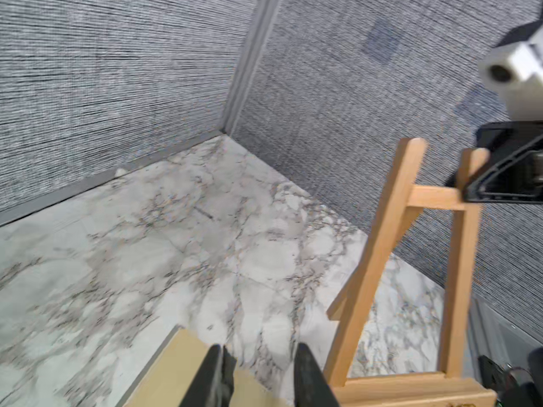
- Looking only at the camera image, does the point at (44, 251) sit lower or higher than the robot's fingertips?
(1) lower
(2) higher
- 2
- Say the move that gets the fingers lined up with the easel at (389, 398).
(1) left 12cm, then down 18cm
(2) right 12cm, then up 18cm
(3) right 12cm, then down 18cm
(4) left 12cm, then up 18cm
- 3
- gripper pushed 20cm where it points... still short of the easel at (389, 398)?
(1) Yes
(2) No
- 2
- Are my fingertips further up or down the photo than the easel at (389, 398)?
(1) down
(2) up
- 2
